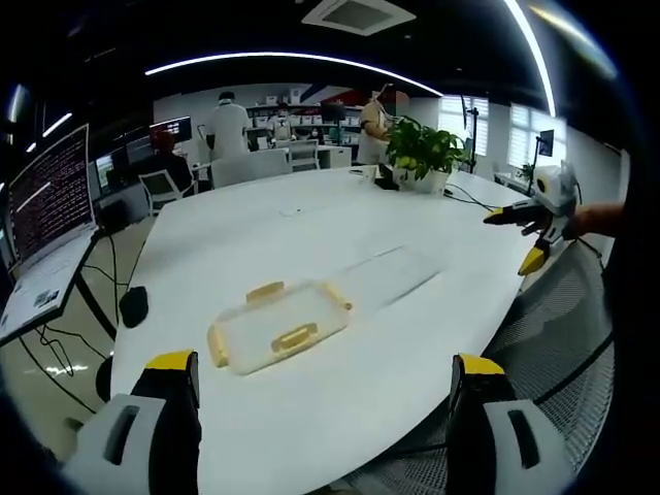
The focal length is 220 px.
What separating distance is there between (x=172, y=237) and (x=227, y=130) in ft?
7.11

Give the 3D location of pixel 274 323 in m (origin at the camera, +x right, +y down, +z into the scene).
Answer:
(-0.073, 0.094, 0.287)

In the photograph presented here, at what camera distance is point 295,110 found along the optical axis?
15.611 feet

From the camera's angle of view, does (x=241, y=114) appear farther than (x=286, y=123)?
No

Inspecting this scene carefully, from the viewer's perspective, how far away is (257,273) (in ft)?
1.26

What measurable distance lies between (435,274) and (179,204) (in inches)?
40.22

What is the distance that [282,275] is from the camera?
1.245 feet

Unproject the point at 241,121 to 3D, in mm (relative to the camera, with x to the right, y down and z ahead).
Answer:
(-1015, -1588, 2092)

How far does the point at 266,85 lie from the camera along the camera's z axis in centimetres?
426.0

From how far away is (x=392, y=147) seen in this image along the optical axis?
84.6 cm

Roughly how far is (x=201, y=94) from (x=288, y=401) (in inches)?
239.93

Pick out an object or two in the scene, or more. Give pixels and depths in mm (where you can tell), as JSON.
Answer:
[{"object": "clear flat lid", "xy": [395, 276]}, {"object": "potted plant", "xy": [425, 153], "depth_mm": 744}, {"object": "black cable", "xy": [469, 201]}, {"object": "white table", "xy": [309, 227], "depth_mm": 550}, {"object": "clear plastic container", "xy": [276, 329]}, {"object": "monitor", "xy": [52, 191]}]

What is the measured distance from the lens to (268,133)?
465.3 centimetres

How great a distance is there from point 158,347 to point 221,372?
0.12m

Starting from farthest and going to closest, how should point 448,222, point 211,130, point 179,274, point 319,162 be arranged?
1. point 319,162
2. point 211,130
3. point 448,222
4. point 179,274

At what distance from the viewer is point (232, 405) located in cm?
17.9

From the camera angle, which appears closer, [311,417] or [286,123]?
[311,417]

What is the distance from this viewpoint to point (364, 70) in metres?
4.22
